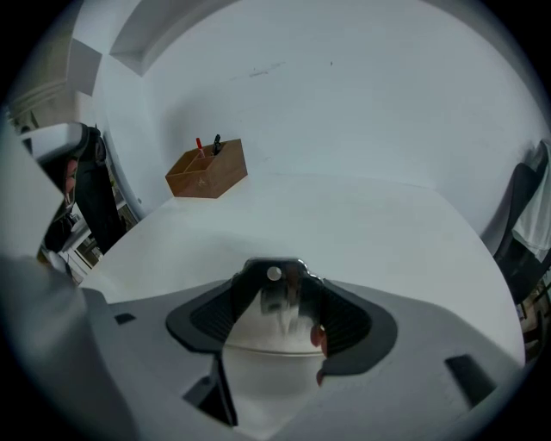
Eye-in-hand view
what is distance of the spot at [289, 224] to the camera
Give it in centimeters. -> About 21.9 cm.
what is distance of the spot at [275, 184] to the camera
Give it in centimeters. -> About 32.9 cm.
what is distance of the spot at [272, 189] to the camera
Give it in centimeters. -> About 31.0 cm.
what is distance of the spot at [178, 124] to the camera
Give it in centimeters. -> About 35.5 cm.
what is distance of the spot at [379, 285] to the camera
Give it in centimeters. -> About 12.3 cm.
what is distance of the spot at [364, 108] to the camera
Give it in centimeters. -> About 20.8 cm.
